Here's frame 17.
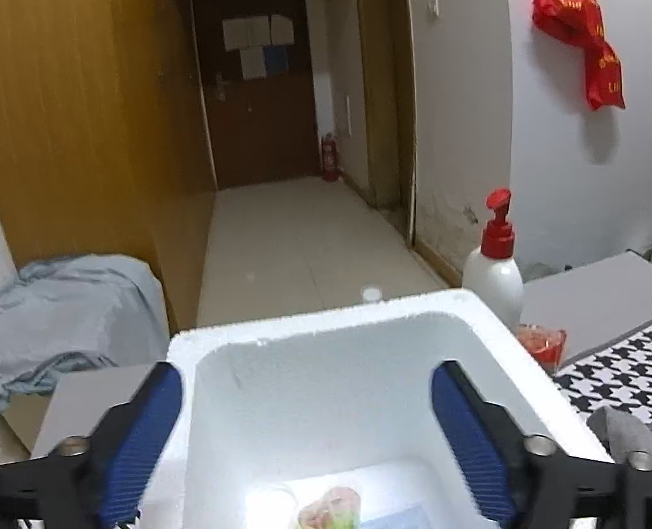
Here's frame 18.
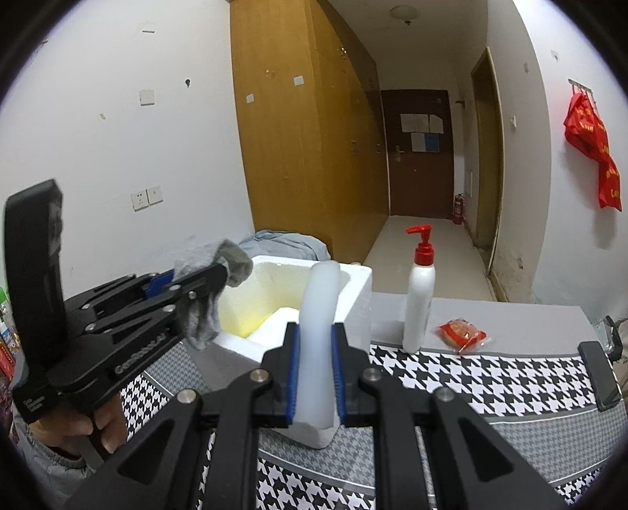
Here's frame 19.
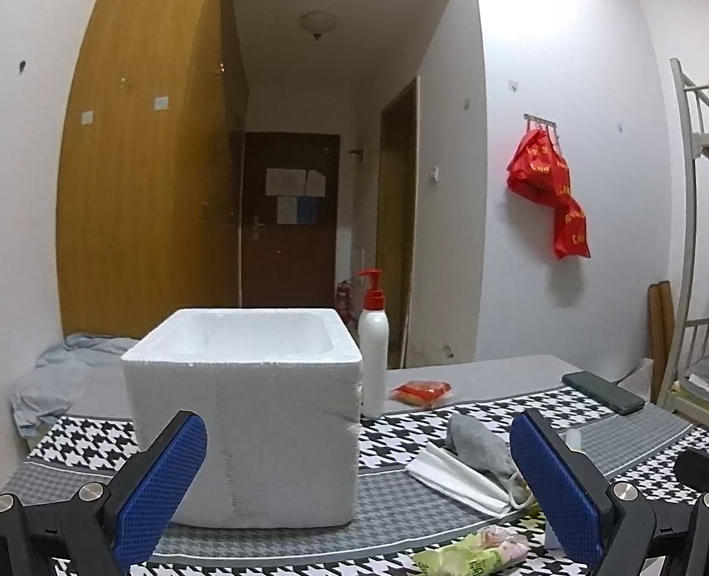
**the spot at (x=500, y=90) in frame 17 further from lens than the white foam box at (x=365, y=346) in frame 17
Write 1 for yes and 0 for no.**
1

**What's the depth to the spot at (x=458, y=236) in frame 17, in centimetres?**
176

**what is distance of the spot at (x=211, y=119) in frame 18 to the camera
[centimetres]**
115

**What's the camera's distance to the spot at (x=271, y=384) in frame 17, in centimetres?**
22

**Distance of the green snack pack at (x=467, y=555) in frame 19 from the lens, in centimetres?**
20

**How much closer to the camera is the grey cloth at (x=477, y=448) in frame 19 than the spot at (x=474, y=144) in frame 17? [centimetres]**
113

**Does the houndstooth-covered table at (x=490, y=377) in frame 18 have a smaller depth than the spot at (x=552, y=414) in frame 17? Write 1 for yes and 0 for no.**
0

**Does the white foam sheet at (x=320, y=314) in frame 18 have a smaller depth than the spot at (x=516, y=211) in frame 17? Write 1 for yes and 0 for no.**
1

